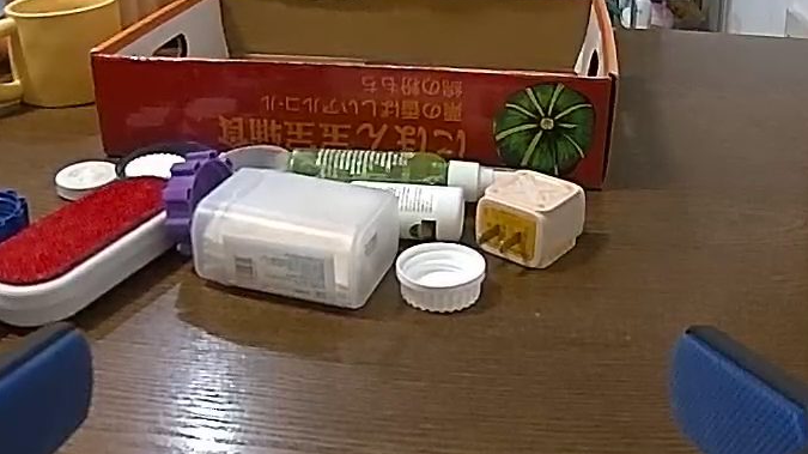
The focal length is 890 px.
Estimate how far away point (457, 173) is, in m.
0.486
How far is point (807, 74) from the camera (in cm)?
73.1
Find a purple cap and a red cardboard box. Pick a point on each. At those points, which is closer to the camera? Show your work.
Purple cap: at (199, 174), depth ≈ 43.1 cm
Red cardboard box: at (457, 76), depth ≈ 50.6 cm
Comparison: 43.1 < 50.6
Answer: purple cap
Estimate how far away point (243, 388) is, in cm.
34.7
